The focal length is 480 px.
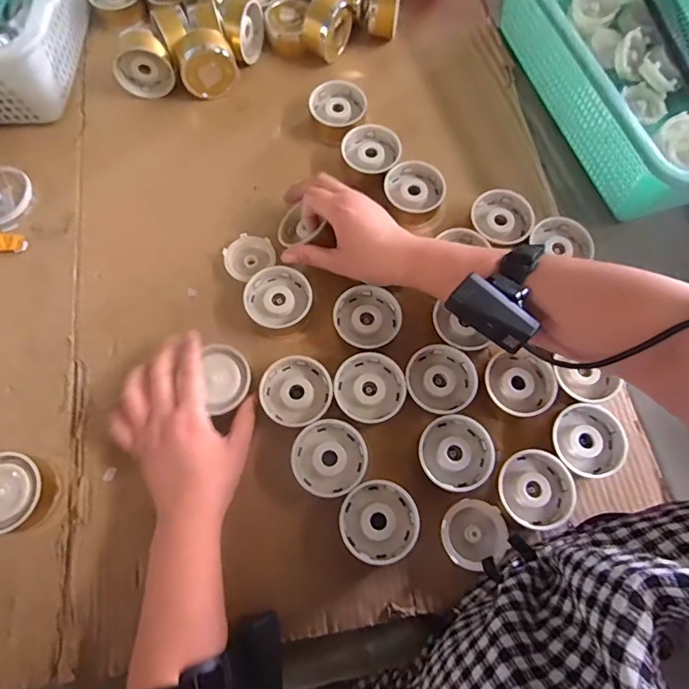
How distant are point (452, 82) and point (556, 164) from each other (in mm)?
174

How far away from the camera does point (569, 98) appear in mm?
545

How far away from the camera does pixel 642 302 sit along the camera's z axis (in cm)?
35.4

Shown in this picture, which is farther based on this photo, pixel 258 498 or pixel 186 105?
pixel 186 105

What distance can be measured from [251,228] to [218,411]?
0.730 feet

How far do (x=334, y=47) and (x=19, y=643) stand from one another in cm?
70.2

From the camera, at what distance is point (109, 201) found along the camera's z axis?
0.541 metres

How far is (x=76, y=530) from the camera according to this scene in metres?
0.425

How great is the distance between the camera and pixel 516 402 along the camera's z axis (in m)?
0.462

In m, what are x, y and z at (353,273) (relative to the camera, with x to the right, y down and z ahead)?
(0.009, -0.069, 0.461)

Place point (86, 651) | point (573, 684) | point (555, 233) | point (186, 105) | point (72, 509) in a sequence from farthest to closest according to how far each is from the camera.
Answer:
1. point (186, 105)
2. point (555, 233)
3. point (72, 509)
4. point (86, 651)
5. point (573, 684)

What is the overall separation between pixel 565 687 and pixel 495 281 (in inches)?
10.60

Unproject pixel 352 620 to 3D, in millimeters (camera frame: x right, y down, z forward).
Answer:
(7, 236, 406)

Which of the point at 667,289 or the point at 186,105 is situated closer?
the point at 667,289

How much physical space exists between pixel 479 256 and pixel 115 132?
455mm

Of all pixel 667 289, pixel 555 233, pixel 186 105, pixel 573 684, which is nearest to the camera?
pixel 573 684

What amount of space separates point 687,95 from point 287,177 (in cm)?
49.4

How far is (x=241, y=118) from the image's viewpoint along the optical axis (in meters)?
0.587

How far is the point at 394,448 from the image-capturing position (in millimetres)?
450

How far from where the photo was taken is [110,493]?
1.433 ft

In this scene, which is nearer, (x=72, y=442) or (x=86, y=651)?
(x=86, y=651)

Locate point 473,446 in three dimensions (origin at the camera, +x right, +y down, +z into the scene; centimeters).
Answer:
(12.2, 9.6, 44.9)

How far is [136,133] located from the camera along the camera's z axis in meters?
0.569
